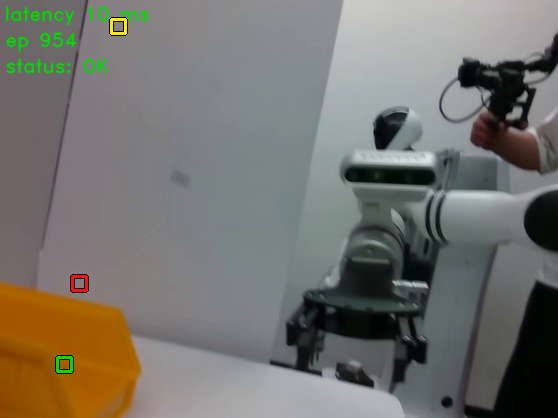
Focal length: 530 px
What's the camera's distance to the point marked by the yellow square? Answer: That's 84.8 centimeters.
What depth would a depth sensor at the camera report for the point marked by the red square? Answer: Its depth is about 85.8 centimeters.
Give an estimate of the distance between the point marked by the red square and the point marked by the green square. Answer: They're about 33.5 centimeters apart.
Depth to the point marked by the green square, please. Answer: 54.1 centimeters or so.
